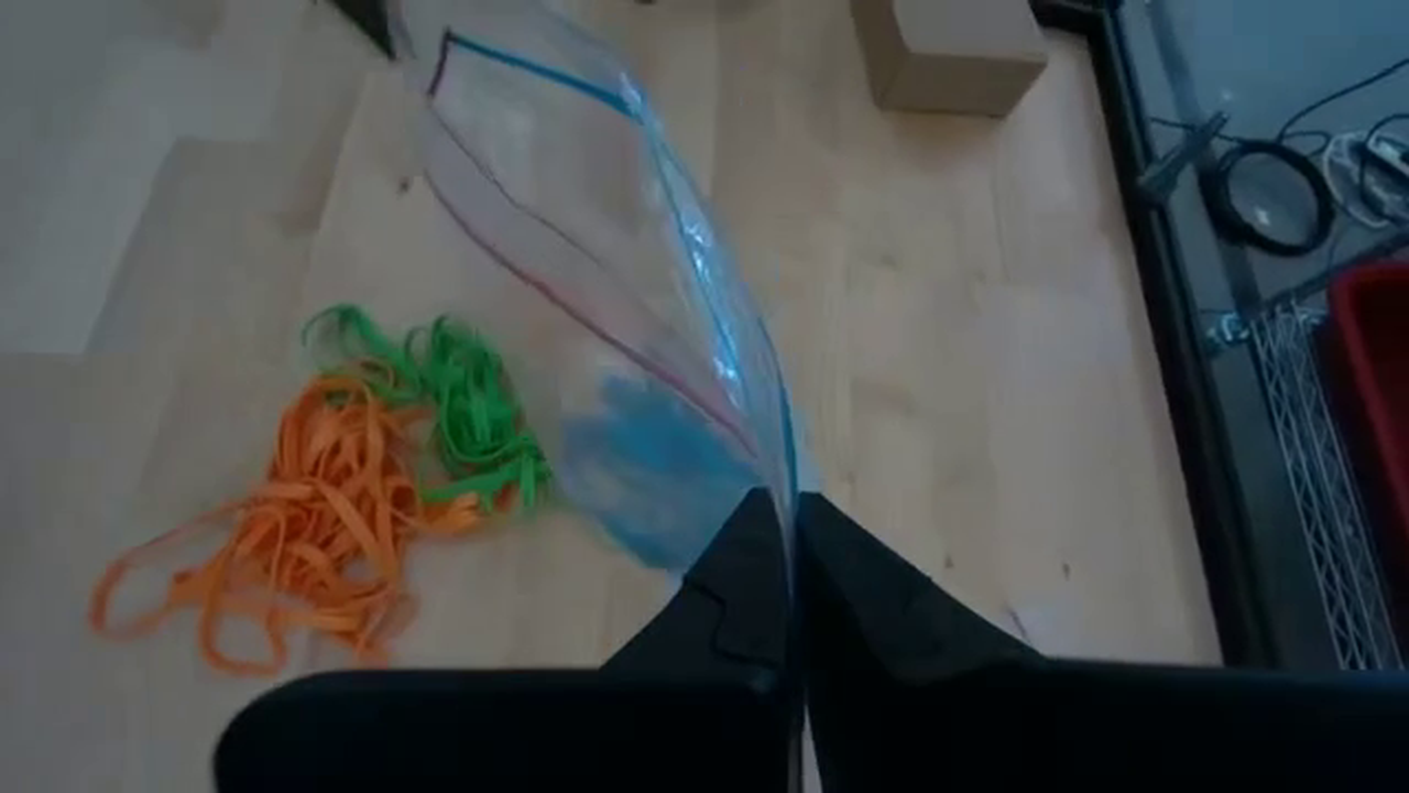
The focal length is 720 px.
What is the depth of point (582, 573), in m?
0.345
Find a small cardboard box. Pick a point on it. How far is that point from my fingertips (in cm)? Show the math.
Where the fingertips would meet: at (782, 519), depth ≈ 10.9 cm
Small cardboard box: at (952, 51), depth ≈ 46.5 cm
Forward = object depth - fingertip depth = 46.5 - 10.9 = 35.6 cm
Right of the fingertips ≈ 14.6 cm
Down from the fingertips ≈ -24.5 cm
Total distance = sqrt(forward^2 + right^2 + down^2) = sqrt(35.6^2 + 14.6^2 + (-24.5)^2) = 45.6 cm
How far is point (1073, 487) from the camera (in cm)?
42.0
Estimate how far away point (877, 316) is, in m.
0.438
